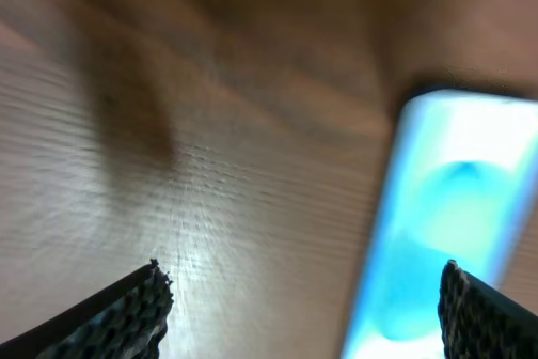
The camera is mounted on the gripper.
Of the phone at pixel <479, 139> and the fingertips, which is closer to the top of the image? the phone at pixel <479, 139>
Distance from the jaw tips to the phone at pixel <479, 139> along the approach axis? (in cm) 7.3
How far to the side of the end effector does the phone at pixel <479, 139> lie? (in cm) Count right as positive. 7.7
